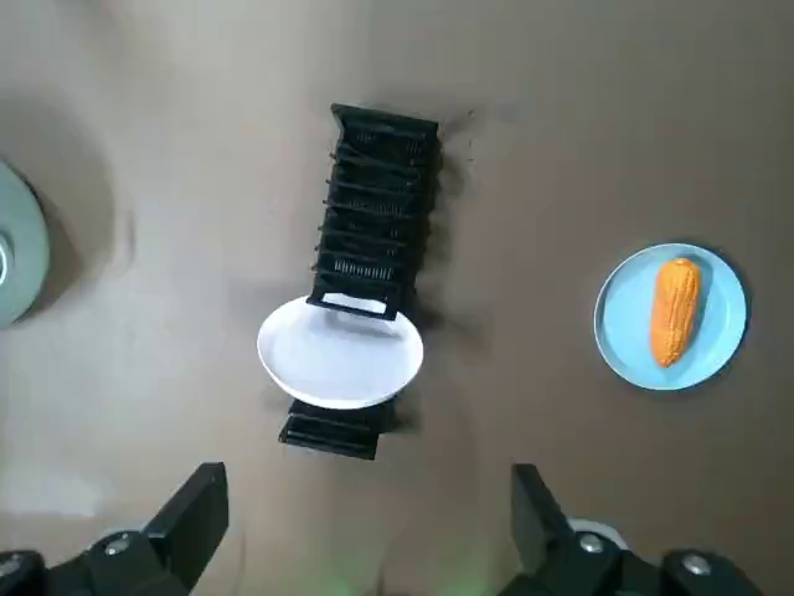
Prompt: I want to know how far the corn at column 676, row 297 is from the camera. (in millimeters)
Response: 565mm

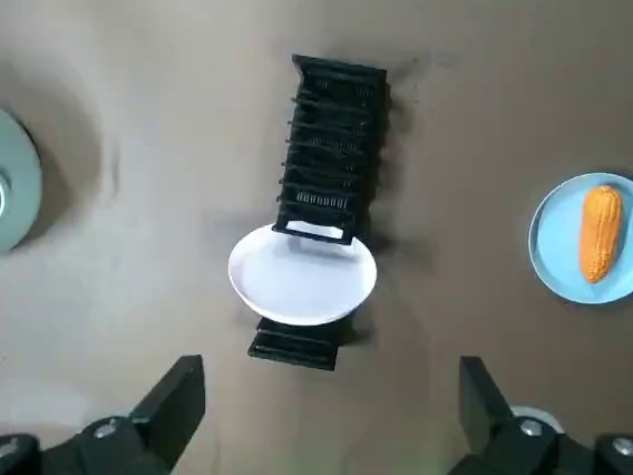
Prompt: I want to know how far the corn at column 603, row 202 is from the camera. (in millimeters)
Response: 568mm

